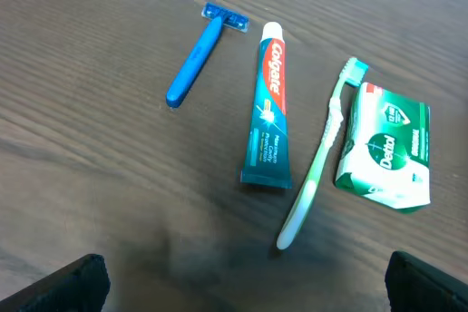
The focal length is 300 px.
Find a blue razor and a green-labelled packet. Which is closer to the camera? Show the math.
Blue razor: at (222, 16), depth ≈ 25.6 cm
Green-labelled packet: at (384, 167), depth ≈ 18.7 cm
Compare the depths: 18.7 < 25.6
Closer to the camera: green-labelled packet
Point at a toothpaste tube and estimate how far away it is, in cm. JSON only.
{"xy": [267, 169], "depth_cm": 19.4}
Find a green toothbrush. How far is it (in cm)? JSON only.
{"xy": [355, 68], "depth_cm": 25.4}
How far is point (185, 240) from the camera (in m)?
0.174
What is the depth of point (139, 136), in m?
0.200
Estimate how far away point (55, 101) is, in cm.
20.2
